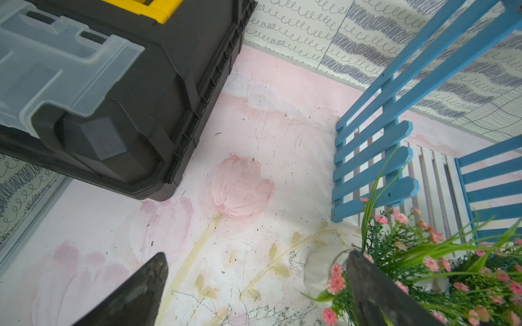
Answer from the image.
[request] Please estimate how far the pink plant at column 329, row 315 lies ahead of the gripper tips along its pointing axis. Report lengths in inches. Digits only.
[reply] 0.5
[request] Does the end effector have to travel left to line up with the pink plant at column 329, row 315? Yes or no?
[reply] no
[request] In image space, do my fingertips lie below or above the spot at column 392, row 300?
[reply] above
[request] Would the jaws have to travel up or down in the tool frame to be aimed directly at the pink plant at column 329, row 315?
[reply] down
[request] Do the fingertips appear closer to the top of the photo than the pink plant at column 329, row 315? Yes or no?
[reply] yes
